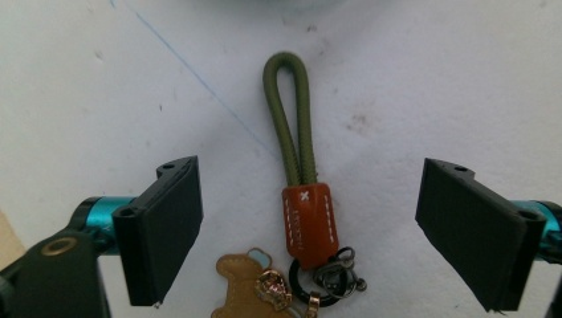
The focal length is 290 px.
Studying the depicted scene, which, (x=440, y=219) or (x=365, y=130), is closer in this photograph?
(x=440, y=219)

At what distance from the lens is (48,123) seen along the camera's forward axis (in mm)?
161

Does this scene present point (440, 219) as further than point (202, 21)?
No

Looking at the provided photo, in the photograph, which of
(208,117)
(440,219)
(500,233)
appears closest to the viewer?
(500,233)

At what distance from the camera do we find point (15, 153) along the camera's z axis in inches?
6.38

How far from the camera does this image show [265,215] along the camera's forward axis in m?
0.14

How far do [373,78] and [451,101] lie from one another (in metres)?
0.04

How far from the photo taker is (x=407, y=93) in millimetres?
142

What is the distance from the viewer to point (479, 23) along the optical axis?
5.54 inches

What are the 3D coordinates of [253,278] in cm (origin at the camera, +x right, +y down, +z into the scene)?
(-1.3, 5.8, 13.9)

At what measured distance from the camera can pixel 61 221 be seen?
156 mm

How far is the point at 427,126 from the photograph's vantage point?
0.14 meters

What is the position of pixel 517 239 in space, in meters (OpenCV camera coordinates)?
(0.050, 0.017, 0.061)

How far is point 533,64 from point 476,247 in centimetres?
11.7

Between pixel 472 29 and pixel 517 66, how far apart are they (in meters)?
0.03

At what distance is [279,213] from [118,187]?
0.288 feet

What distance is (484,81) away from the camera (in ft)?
0.45
